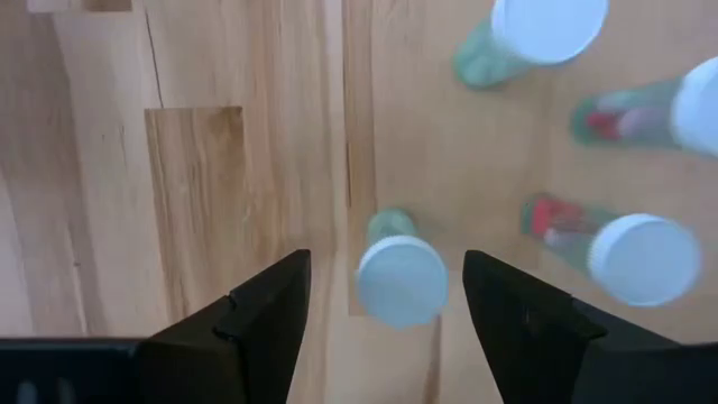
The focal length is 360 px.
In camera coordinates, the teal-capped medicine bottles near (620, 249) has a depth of 103 mm.
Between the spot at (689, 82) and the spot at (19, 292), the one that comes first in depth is the spot at (689, 82).
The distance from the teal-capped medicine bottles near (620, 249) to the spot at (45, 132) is 231 mm.
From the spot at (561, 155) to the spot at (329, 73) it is 109 mm.
